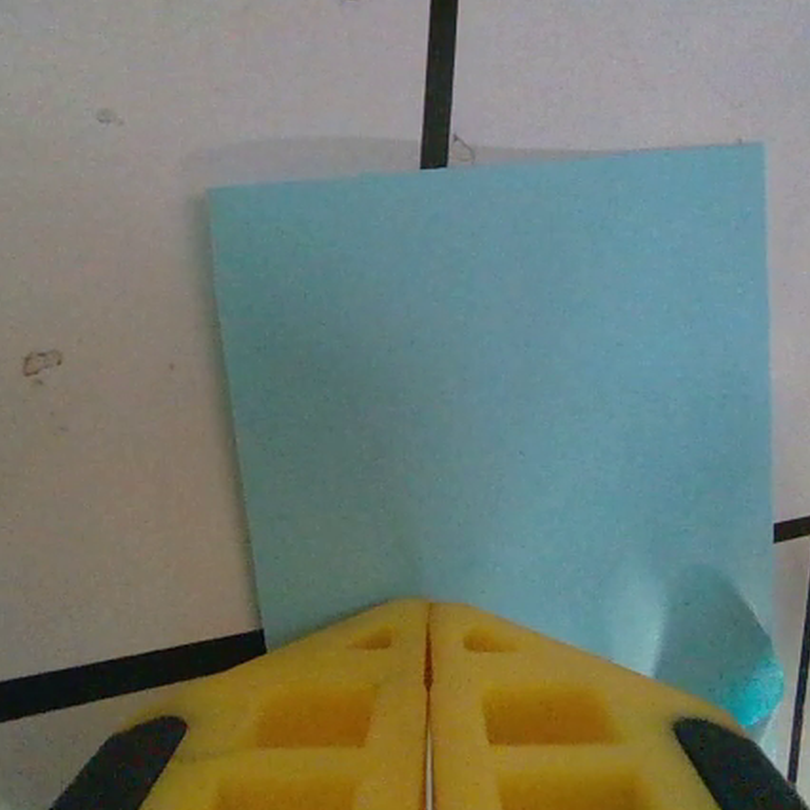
### Report the distance the light-blue paper sheet at (501, 367) lies ahead of the fingertips along the gripper's heading. Report lengths in inches.
0.7 inches.

### Find the gripper displacement, left-right and up-down in the camera view, that aligns it with the light-blue paper sheet at (501, 367).
[1] right 0.4 inches and down 1.1 inches
[2] right 0.4 inches and up 1.1 inches
2

